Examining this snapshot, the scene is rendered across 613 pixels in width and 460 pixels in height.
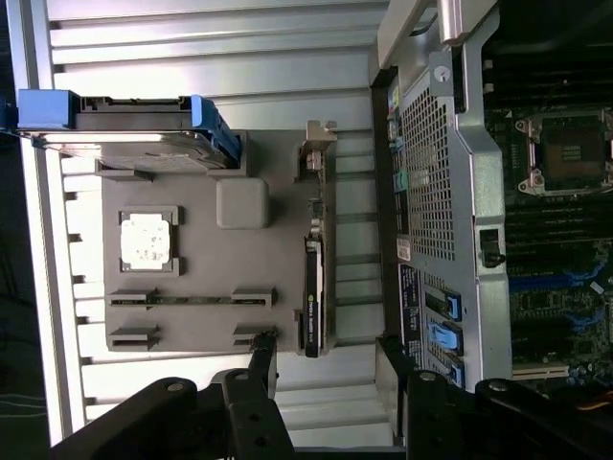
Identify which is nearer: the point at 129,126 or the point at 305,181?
the point at 129,126

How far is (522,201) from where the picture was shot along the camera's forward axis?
0.342 metres

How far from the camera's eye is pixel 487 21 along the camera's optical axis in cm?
20.4

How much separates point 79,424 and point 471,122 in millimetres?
430

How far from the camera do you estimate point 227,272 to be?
0.355m

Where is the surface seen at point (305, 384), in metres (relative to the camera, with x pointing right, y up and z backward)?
(0.000, -0.147, -0.368)

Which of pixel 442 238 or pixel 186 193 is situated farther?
pixel 186 193

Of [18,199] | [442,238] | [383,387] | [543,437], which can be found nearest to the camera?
[543,437]

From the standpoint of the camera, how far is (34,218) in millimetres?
356

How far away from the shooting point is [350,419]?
14.52 inches

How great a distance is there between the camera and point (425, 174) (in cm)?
26.0

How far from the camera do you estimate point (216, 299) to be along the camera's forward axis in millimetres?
342

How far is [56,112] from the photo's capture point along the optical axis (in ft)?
0.643

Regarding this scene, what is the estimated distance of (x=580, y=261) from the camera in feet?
1.133

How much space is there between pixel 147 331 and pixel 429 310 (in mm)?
255

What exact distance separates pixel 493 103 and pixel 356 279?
0.202 meters

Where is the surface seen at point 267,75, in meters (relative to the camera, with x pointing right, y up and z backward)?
(-0.036, 0.151, -0.355)

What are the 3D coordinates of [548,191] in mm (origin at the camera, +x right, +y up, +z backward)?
(222, 40, -341)

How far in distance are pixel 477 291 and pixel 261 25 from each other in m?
0.306

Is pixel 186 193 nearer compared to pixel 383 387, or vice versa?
pixel 383 387

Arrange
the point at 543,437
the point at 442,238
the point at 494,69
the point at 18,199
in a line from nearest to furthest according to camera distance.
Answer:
the point at 543,437, the point at 442,238, the point at 494,69, the point at 18,199

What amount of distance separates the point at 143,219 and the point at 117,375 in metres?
0.159

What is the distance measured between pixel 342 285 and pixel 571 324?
0.708 feet
